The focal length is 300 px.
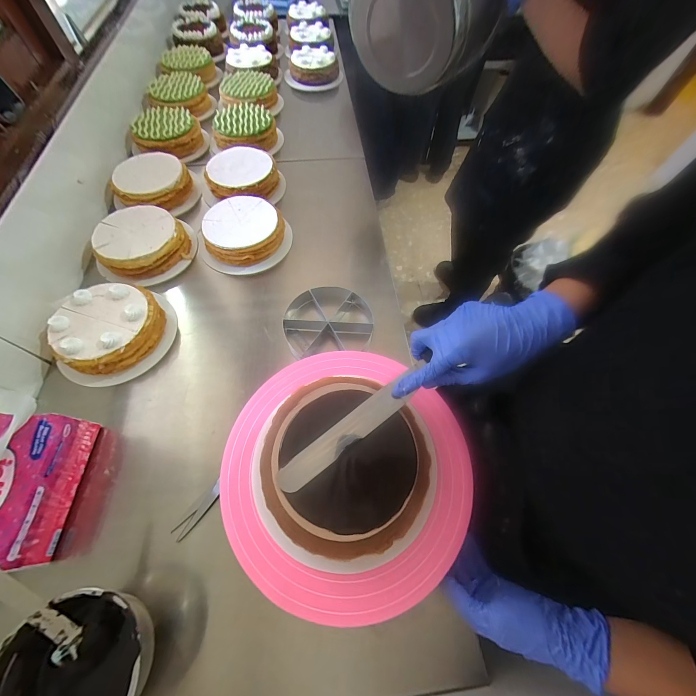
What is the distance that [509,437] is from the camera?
0.384 metres

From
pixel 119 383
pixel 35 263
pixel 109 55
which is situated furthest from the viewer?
pixel 109 55

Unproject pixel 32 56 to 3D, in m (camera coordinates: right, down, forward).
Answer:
(-0.639, -0.590, 0.602)

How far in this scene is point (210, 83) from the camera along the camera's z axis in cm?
101.6

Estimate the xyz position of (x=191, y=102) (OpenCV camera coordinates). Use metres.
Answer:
(-0.485, -0.758, 0.918)

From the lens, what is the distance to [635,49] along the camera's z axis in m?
0.473

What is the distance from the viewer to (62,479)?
1.405 feet

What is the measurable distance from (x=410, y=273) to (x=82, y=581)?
1.556 meters

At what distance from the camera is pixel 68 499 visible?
0.435 m

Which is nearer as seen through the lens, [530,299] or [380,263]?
[530,299]

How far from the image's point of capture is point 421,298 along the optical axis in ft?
4.980

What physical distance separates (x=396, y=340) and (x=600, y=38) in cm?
55.8

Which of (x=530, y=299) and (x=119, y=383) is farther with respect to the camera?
(x=119, y=383)

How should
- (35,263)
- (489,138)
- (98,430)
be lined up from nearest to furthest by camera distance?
(98,430) → (35,263) → (489,138)

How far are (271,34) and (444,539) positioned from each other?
1686 millimetres

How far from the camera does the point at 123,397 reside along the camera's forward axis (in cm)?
52.9

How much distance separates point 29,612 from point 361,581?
1.165 ft

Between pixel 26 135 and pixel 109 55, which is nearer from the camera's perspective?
pixel 26 135

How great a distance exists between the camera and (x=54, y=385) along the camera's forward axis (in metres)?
0.543

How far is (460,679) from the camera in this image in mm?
365

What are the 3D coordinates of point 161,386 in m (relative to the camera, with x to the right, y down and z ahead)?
(-0.336, 0.070, 0.534)

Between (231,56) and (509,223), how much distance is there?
110.9cm

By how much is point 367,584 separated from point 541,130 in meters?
0.854
